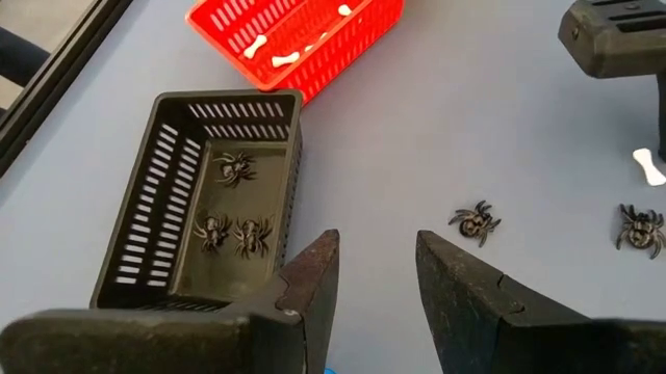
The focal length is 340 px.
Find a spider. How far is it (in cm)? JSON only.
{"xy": [477, 223], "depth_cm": 22.3}
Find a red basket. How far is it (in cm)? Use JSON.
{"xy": [230, 21], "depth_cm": 28.7}
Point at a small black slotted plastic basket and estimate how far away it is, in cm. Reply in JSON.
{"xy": [160, 275], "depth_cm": 24.2}
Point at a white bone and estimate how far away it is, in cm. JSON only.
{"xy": [262, 39], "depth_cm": 30.7}
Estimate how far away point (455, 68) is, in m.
0.267
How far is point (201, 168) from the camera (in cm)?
27.6
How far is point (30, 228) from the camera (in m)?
0.301
